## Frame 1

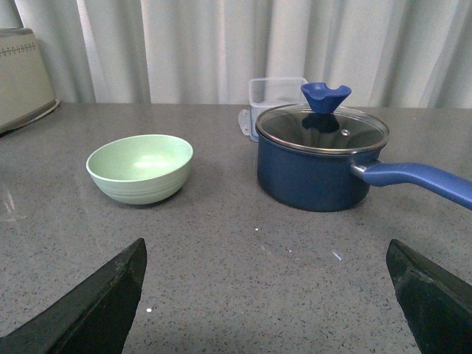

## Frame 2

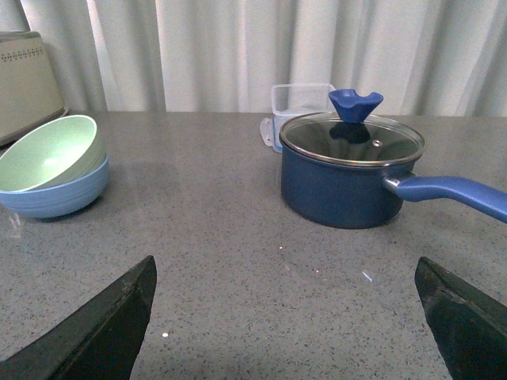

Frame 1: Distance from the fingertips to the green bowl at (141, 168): 36.2 cm.
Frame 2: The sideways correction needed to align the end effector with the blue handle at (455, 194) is 16.0 cm to the right.
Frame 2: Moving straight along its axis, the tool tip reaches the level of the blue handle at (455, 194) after 15.1 cm.
